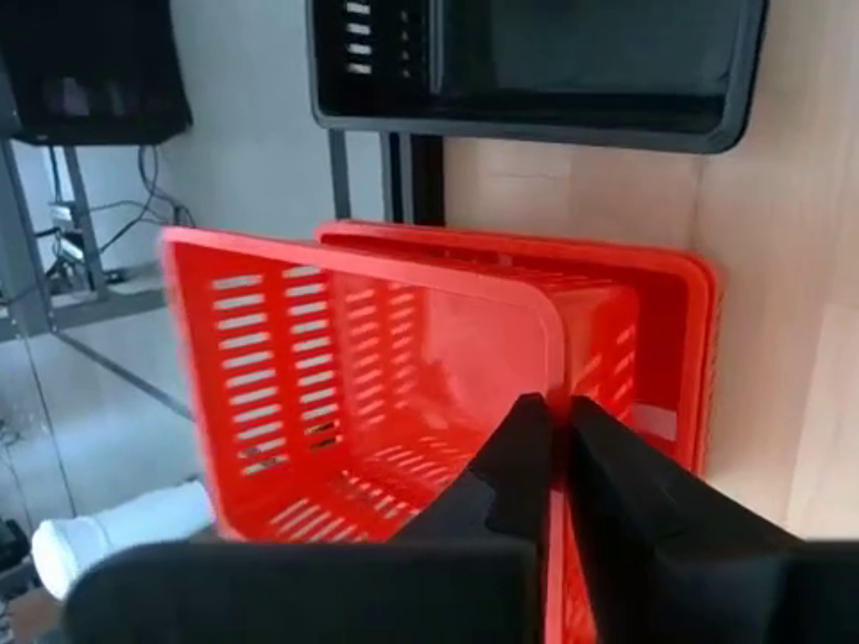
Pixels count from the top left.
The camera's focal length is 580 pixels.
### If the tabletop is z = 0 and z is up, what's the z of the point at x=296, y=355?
~0.080 m

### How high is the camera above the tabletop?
~0.196 m

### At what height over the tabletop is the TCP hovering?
~0.111 m

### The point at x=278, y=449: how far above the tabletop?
~0.093 m

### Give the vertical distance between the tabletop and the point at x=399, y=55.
~0.025 m

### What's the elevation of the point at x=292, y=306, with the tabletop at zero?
~0.079 m

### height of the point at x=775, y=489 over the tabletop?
~0.000 m

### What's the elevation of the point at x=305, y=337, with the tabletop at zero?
~0.076 m

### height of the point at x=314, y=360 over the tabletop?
~0.073 m

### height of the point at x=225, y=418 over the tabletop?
~0.110 m

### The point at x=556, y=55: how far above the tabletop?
~0.000 m

